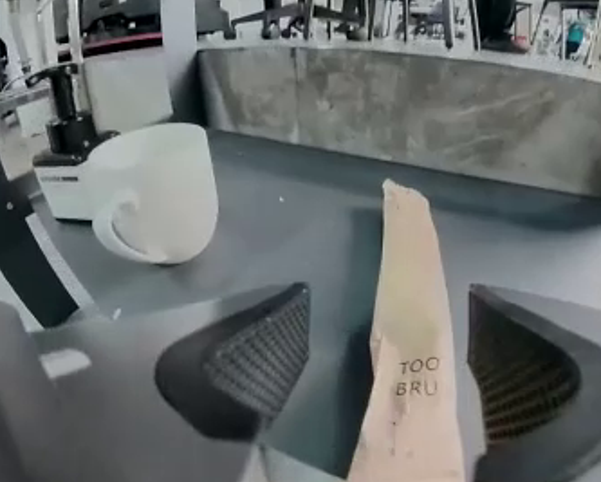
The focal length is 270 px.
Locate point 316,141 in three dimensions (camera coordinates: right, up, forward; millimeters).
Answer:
(19, 138, 372)

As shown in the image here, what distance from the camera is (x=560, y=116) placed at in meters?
0.17

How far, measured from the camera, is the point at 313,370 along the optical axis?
0.15m

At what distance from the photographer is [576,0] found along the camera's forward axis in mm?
581

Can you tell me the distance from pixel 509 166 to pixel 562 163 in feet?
0.21

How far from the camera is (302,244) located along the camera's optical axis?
8.53 inches

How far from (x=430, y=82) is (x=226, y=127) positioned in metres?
0.35

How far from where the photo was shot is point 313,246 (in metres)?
0.21

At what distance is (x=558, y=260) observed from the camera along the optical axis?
15.4cm

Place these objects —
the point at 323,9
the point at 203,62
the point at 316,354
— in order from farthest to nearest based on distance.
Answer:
the point at 323,9
the point at 203,62
the point at 316,354

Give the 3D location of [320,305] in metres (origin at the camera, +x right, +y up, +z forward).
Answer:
(0.011, -0.040, 0.175)

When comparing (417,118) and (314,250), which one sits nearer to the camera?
(314,250)

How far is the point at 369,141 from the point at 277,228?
17.8cm

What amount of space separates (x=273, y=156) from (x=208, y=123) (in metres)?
0.21

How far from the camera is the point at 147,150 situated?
199 mm

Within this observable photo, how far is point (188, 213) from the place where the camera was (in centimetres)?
18.4

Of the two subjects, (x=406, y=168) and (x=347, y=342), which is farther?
(x=406, y=168)

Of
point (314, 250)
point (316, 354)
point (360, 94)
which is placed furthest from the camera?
point (360, 94)

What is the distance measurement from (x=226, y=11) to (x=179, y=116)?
1461 mm

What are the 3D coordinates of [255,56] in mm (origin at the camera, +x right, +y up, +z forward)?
(-80, 253, 343)

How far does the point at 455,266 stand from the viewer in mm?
176

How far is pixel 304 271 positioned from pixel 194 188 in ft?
0.29

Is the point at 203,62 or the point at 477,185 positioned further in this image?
the point at 203,62
